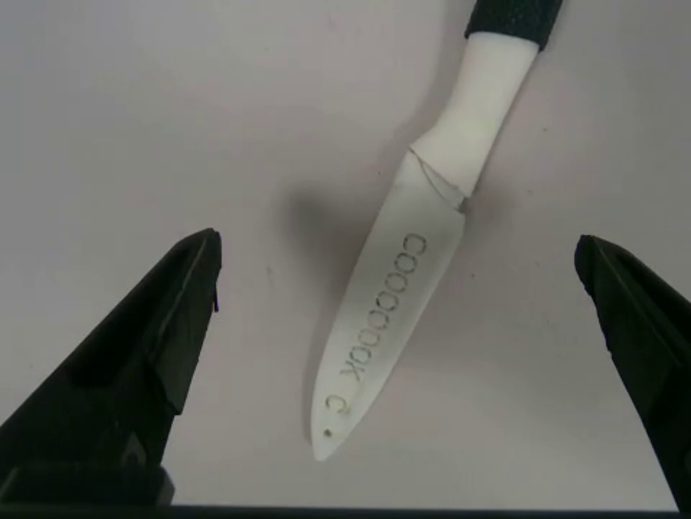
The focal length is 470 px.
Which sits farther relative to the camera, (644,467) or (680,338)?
(644,467)

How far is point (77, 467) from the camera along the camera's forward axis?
2.49 inches

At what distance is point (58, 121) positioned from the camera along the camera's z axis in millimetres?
171

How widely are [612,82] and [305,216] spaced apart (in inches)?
4.38

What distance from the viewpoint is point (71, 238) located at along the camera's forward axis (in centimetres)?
17.8

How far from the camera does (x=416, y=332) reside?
171 millimetres

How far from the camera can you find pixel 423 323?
17.0 centimetres

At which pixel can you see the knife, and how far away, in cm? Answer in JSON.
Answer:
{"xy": [390, 325], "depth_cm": 16.2}

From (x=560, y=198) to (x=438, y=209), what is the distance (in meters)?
0.043

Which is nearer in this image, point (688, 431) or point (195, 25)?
point (688, 431)

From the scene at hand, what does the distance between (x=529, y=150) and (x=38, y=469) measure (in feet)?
0.498

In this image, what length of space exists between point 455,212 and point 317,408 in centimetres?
8.7

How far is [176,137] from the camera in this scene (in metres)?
0.167

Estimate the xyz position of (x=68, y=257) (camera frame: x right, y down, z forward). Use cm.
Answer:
(-10.2, -0.1, 17.9)

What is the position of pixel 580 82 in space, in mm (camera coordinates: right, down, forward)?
(77, -58, 152)

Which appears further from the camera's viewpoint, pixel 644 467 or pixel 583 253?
pixel 644 467

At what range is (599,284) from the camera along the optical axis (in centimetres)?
11.0

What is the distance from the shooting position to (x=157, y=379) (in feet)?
0.285
